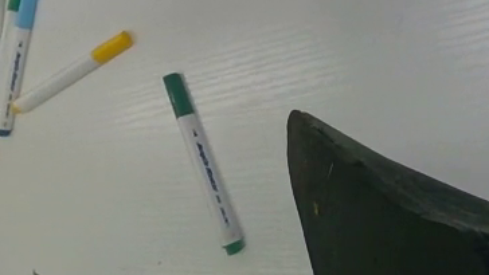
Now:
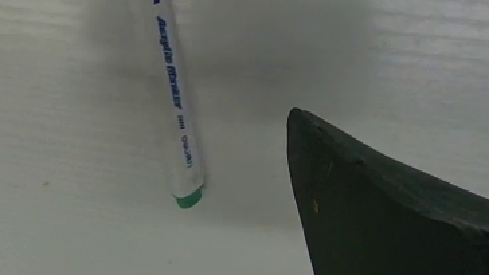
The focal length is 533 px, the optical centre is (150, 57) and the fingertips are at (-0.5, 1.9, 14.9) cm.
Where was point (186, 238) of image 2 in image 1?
out of view
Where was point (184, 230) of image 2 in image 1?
out of view
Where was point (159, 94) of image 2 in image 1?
[203, 184]
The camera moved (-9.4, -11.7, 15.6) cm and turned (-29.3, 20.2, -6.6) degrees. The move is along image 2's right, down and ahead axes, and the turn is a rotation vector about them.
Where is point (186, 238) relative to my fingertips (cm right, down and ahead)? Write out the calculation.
In image 1: out of view, so can't triangulate
Estimated depth ≈ 21.6 cm
Right of the camera = (x - centre x) * depth / focal length = (186 - 150) * 21.6 / 533 = 1.5 cm
Down from the camera = (y - centre y) * depth / focal length = (238 - 57) * 21.6 / 533 = 7.3 cm
Offset = (right, down, depth) - fingertips = (1.5, 7.3, 21.6) - (-0.5, 1.9, 14.9) = (2.0, 5.4, 6.7) cm
Would closing now pinch that exact spot? no
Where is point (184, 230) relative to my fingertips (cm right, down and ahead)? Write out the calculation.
In image 1: out of view, so can't triangulate
Estimated depth ≈ 21.5 cm
Right of the camera = (x - centre x) * depth / focal length = (184 - 150) * 21.5 / 533 = 1.4 cm
Down from the camera = (y - centre y) * depth / focal length = (230 - 57) * 21.5 / 533 = 7.0 cm
Offset = (right, down, depth) - fingertips = (1.4, 7.0, 21.5) - (-0.5, 1.9, 14.9) = (1.9, 5.1, 6.6) cm
Would closing now pinch that exact spot? no
